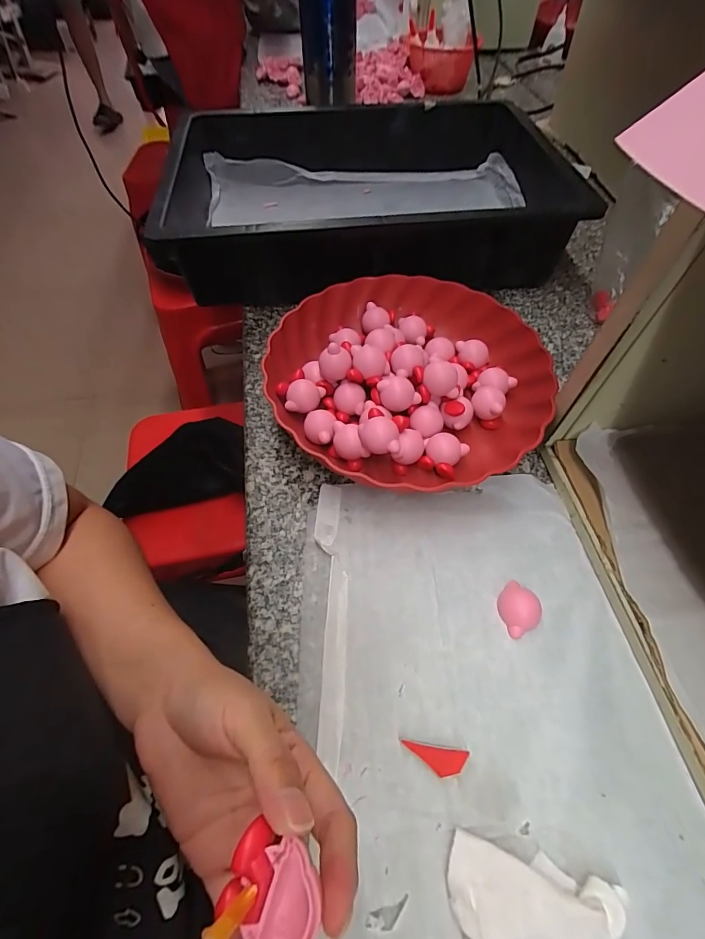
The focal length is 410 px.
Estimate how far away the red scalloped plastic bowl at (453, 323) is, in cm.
37.5
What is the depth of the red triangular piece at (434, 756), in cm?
23.7
